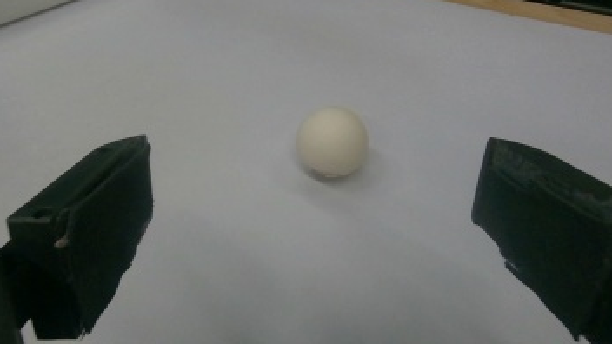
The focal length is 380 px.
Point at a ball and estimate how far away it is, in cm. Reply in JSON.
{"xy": [332, 139], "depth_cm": 19.5}
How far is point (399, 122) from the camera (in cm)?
25.2
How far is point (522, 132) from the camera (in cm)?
23.9
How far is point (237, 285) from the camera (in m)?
0.171
